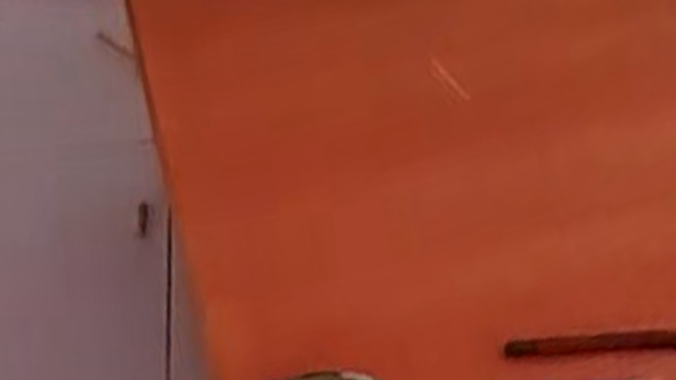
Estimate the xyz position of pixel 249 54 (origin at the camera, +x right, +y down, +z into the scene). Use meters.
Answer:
(-0.061, -0.094, 0.835)

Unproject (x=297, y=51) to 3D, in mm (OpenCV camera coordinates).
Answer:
(-28, -95, 823)

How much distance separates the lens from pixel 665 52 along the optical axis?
75.9 centimetres

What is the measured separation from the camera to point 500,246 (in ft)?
2.028

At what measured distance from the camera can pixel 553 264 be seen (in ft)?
2.036

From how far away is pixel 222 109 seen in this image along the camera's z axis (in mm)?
844

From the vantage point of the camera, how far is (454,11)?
0.741 m

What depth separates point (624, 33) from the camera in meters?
0.770

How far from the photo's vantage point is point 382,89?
77.9 cm

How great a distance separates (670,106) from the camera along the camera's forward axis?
716mm

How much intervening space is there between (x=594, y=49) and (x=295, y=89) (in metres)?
0.206

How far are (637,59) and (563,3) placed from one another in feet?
0.207

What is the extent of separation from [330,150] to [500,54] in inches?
6.20

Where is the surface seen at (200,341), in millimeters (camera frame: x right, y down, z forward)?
(-76, 84, 681)

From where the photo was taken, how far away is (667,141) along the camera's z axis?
2.262 ft
